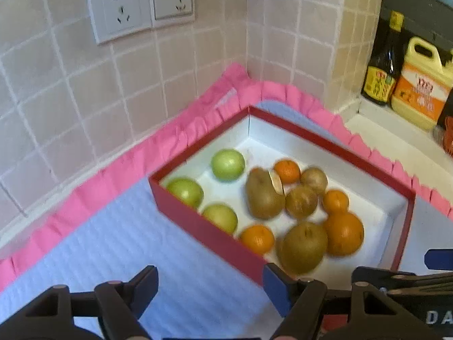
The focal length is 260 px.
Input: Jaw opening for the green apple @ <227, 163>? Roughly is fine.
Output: ~48 mm
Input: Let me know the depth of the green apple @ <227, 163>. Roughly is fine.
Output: ~353 mm
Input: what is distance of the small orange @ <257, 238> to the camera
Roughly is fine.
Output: ~287 mm
